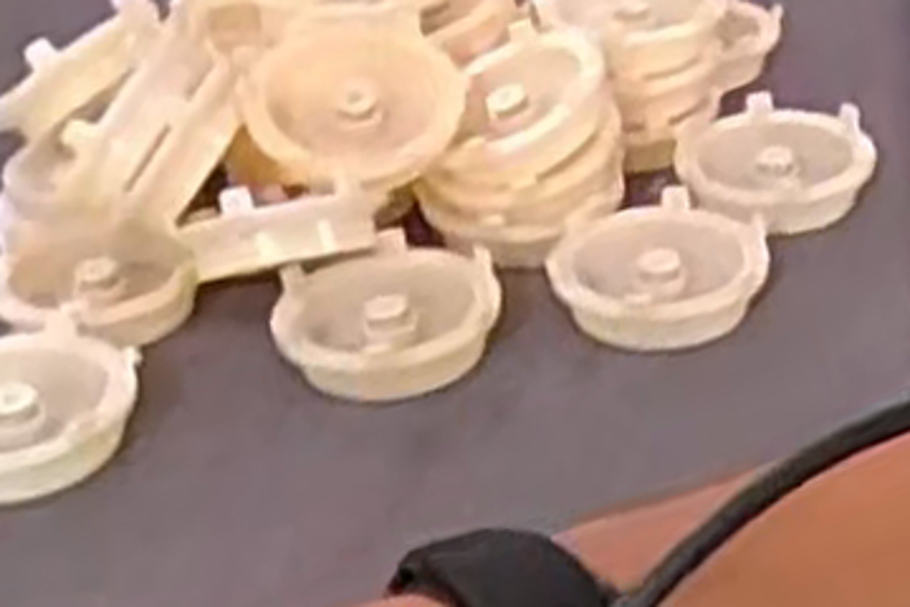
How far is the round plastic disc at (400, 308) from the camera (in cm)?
49.9
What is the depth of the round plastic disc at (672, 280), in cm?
51.7
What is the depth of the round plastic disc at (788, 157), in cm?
56.4
